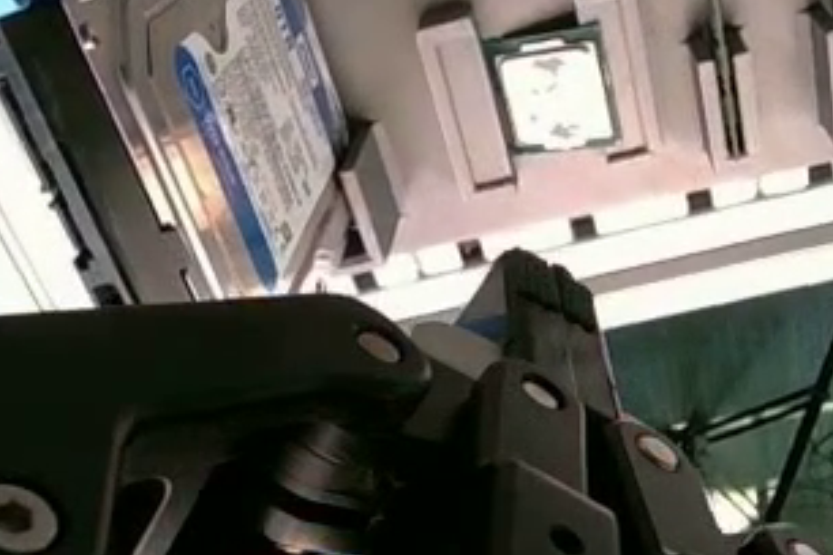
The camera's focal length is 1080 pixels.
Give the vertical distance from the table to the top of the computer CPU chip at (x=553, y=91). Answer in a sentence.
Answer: Measured up from the table, the highest point of the computer CPU chip at (x=553, y=91) is at 1.9cm.
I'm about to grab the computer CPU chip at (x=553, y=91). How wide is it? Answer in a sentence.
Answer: To fit around the computer CPU chip at (x=553, y=91), the fingers should spread 3.3cm.
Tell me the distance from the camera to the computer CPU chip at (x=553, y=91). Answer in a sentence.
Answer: The computer CPU chip at (x=553, y=91) is at a depth of 32.8cm.
